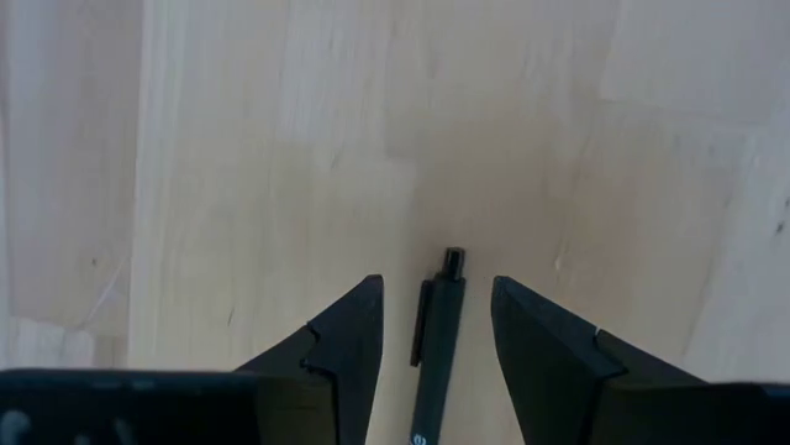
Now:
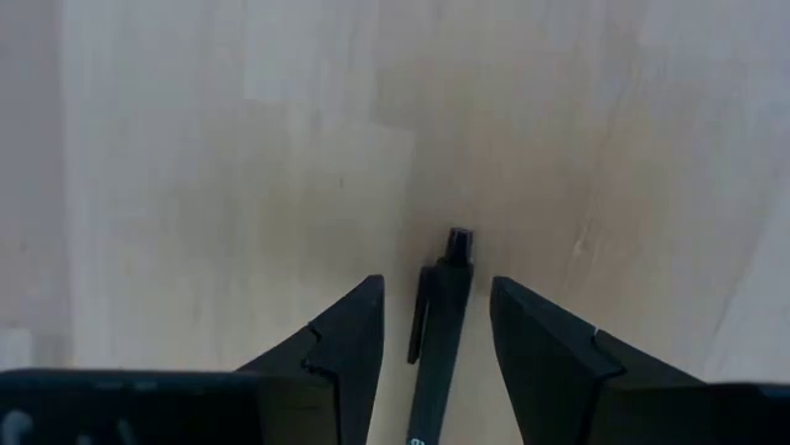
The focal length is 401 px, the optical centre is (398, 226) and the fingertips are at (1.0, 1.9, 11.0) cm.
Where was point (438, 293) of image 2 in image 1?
[436, 303]
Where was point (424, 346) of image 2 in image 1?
[424, 350]
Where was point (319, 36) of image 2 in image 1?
[341, 90]
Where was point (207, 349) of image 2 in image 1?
[242, 349]
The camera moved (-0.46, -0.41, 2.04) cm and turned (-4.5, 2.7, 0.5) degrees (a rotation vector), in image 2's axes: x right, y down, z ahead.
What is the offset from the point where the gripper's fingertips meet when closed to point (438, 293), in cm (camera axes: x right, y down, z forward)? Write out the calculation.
In image 1: (436, 303)
Lens distortion: small
With the camera's turn undone = (436, 303) rotated by (4.5, -2.7, -0.5) degrees = (417, 270)
Disparity in y = 270 - 293 = -23 px
Pixels from centre = 270 - 226 = 44 px
Depth = (focal length * move down - pixels from centre * move ahead) / disparity = (401 * (-0.41) - 44 * 2.04) / (-23) = (-164.41 - 89.76) / (-23) = -254.17 / (-23) = 11.1 cm
Right of the camera = (x - centre x) * depth / focal length = (438 - 398) * 11.1 / 401 = 1.1 cm
Down from the camera = (y - centre y) * depth / focal length = (293 - 226) * 11.1 / 401 = 1.9 cm
From the fingertips = (right, down, depth) - fingertips = (1.1, 1.9, 11.1) - (1.0, 1.9, 11.0) = (0.1, 0.0, 0.1) cm
Would the fingertips close on that exact spot? yes
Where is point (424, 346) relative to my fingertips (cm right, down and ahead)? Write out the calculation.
In image 1: (424, 350)
Lens distortion: small
With the camera's turn undone = (424, 350) rotated by (4.5, -2.7, -0.5) degrees = (406, 316)
Disparity in y = 316 - 346 = -30 px
Pixels from centre = 316 - 226 = 90 px
Depth = (focal length * move down - pixels from centre * move ahead) / disparity = (401 * (-0.41) - 90 * 2.04) / (-30) = (-164.41 - 183.6) / (-30) = -348.01 / (-30) = 11.6 cm
Right of the camera = (x - centre x) * depth / focal length = (424 - 398) * 11.6 / 401 = 0.8 cm
Down from the camera = (y - centre y) * depth / focal length = (346 - 226) * 11.6 / 401 = 3.5 cm
From the fingertips = (right, down, depth) - fingertips = (0.8, 3.5, 11.6) - (1.0, 1.9, 11.0) = (-0.2, 1.6, 0.6) cm
Would the fingertips close on that exact spot? maybe
